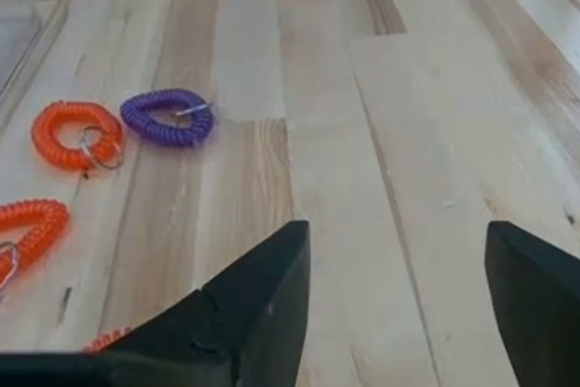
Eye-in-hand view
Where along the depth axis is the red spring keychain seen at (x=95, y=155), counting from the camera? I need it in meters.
0.273 m
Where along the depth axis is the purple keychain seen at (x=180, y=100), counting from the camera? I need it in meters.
0.307 m
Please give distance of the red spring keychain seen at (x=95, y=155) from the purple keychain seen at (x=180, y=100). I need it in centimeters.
5.6 cm
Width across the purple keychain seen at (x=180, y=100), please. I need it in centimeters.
5.0 cm
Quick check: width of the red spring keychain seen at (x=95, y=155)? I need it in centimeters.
4.7 cm
